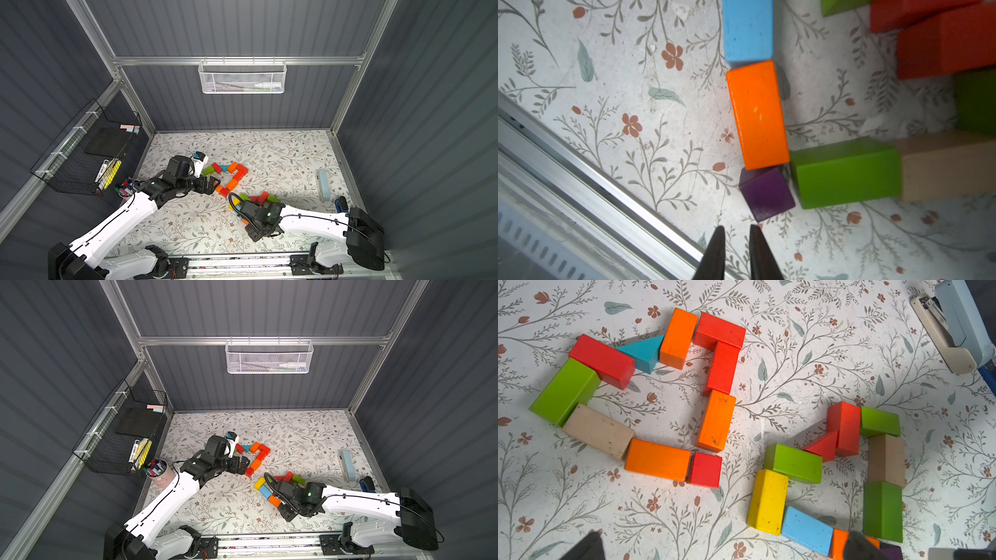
For alignment with the painted wooden building blocks located at (x=656, y=458), the direction of travel is left.
The approach-axis offset between the TCP and the painted wooden building blocks located at (x=656, y=458) is 13 centimetres.
